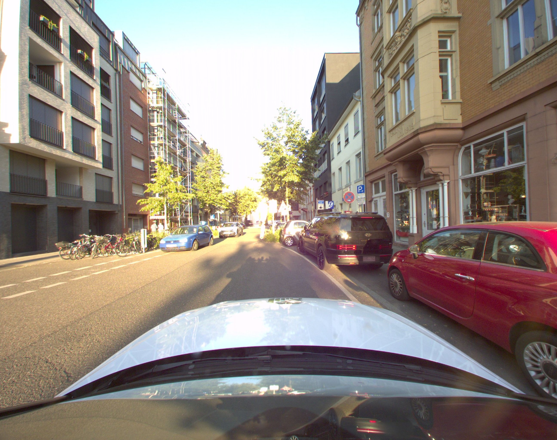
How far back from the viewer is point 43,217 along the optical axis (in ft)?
41.3

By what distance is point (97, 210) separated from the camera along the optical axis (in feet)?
54.8

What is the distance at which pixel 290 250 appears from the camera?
400 inches

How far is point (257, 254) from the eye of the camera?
9183 mm

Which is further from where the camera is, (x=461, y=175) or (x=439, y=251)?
(x=461, y=175)

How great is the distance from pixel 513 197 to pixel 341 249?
223 inches

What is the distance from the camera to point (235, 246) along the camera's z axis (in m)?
12.7

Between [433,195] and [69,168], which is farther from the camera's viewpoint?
[69,168]

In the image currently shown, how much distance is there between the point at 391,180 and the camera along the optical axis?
11459 millimetres

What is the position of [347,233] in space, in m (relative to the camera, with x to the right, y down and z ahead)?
(1.70, 0.38, 5.46)

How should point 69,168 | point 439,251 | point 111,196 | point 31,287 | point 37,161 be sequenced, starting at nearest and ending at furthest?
1. point 439,251
2. point 31,287
3. point 37,161
4. point 69,168
5. point 111,196

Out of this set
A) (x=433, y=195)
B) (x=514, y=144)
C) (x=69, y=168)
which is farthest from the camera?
(x=69, y=168)

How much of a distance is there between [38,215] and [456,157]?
849 inches

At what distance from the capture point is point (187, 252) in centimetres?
1080

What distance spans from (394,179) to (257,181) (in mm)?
10826

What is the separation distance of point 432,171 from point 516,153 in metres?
2.02

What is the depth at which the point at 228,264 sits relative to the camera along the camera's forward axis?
7393 mm

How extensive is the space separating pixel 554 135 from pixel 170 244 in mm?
13586

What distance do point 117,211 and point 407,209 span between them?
2238 centimetres

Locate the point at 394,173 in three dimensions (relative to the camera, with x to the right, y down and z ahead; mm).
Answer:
(6066, -2439, 11272)

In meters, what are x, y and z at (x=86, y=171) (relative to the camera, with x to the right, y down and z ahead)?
(-14.31, -3.40, 15.25)

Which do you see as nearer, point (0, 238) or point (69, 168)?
point (0, 238)

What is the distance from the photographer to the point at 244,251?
1059 cm
